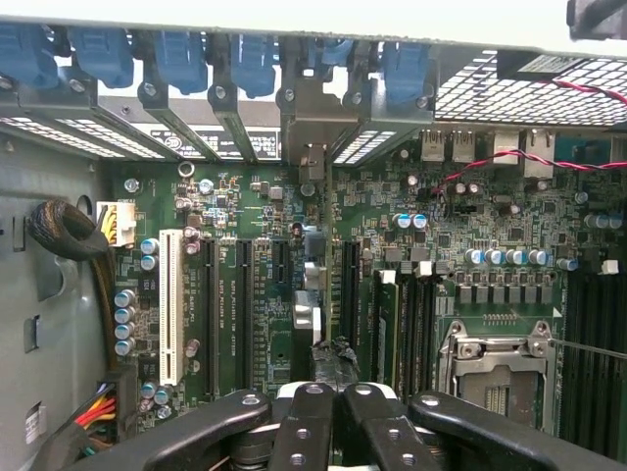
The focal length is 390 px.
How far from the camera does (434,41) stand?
0.254ft

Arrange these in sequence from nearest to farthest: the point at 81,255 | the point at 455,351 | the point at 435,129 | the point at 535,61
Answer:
the point at 535,61 < the point at 81,255 < the point at 435,129 < the point at 455,351

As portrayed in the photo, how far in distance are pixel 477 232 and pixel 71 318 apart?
0.23 metres

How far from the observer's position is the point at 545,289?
23.4 centimetres

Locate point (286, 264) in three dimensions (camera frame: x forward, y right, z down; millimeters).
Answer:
(223, -15, 14)

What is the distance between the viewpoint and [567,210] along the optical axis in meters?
0.24

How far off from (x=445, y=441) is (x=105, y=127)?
14.5 centimetres

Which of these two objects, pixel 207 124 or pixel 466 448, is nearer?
pixel 466 448

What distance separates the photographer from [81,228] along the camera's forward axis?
0.18m

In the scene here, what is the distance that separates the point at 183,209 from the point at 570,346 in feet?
0.82

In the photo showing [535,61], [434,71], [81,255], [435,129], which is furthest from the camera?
[435,129]

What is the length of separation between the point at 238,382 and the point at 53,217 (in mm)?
132

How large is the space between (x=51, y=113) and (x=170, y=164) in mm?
103

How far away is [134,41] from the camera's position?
0.11m

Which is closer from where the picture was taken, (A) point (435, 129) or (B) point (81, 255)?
(B) point (81, 255)

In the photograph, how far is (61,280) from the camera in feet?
0.59

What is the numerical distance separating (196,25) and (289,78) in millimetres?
44

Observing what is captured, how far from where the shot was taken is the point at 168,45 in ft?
0.32

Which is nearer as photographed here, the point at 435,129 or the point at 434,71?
the point at 434,71

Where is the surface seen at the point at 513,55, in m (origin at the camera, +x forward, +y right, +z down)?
(0.093, 0.049, -0.045)

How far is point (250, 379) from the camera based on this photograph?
0.23 metres

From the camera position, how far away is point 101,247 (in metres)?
0.17

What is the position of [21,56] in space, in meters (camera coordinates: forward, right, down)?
(0.098, -0.075, -0.047)
